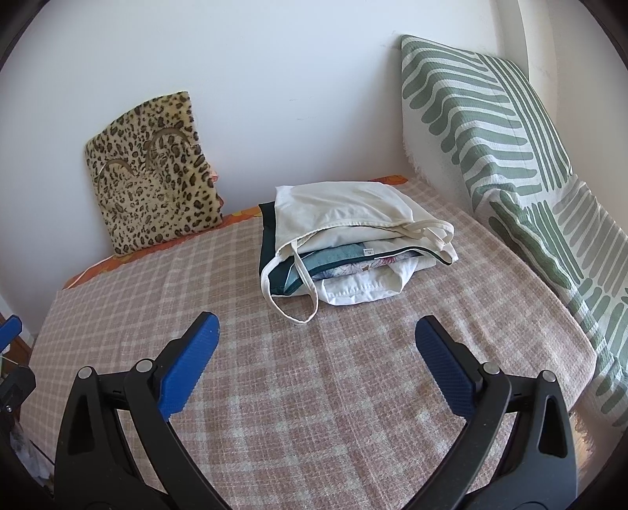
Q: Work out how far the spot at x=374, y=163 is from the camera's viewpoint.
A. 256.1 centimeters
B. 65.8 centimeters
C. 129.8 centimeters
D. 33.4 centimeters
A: B
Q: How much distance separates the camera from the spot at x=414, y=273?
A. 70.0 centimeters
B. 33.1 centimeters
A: B
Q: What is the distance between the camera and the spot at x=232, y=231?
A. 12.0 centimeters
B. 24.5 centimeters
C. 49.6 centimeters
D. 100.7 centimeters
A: C
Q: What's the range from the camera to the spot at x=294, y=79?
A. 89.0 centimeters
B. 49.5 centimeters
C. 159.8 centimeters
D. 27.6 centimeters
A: B
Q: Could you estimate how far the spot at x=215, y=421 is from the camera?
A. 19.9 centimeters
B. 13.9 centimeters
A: A
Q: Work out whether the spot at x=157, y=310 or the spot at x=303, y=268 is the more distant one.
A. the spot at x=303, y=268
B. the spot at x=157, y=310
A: B
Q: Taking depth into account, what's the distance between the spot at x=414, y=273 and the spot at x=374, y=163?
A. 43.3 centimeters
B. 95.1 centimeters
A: A
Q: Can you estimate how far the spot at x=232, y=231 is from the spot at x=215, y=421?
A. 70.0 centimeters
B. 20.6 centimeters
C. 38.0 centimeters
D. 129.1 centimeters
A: C
